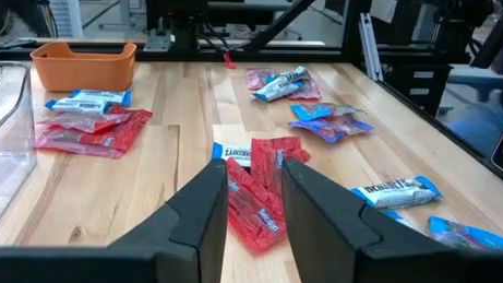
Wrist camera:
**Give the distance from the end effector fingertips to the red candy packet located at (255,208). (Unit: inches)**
Around 9 in.

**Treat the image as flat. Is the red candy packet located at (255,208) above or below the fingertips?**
Below.

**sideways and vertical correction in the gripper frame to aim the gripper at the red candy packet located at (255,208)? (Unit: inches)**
1 in right / 5 in down.

